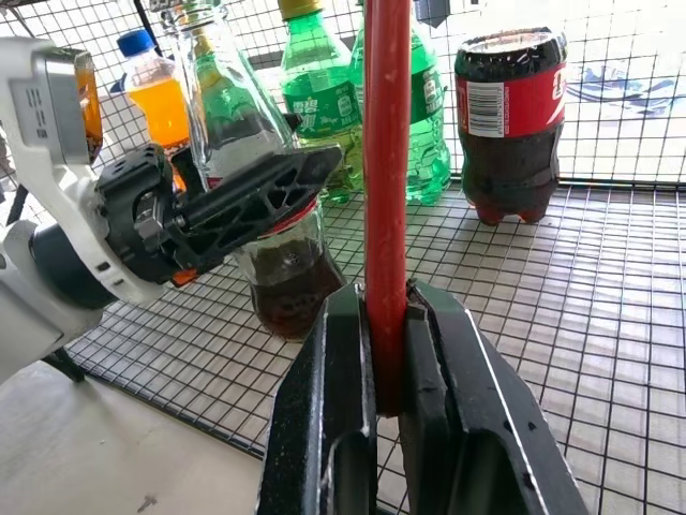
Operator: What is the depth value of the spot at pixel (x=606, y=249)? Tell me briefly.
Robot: The spot at pixel (x=606, y=249) lies at roughly 0.255 m from the camera.
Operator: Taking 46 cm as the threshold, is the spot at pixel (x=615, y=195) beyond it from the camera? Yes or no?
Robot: No
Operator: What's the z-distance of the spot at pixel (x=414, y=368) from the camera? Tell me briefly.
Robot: The spot at pixel (x=414, y=368) is at a depth of 0.066 m.
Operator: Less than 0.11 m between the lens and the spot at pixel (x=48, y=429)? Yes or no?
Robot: No
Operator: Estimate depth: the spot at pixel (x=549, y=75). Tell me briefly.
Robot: In this image, the depth of the spot at pixel (x=549, y=75) is roughly 0.228 m.
